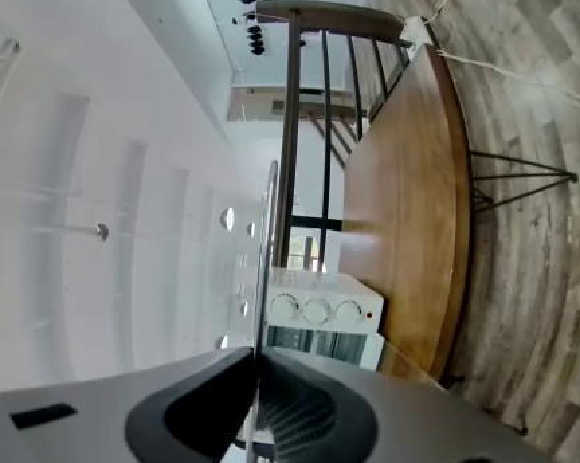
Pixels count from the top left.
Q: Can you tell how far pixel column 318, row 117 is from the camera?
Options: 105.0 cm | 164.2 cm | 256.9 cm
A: 256.9 cm
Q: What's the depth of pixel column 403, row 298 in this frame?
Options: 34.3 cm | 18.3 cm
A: 34.3 cm
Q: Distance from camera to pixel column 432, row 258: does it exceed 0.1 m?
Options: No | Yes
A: Yes
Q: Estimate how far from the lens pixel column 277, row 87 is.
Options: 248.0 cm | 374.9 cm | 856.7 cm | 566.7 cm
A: 374.9 cm
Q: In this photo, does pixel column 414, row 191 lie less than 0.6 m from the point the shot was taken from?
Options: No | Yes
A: Yes
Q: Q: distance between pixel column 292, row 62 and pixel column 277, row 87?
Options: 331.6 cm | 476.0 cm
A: 331.6 cm
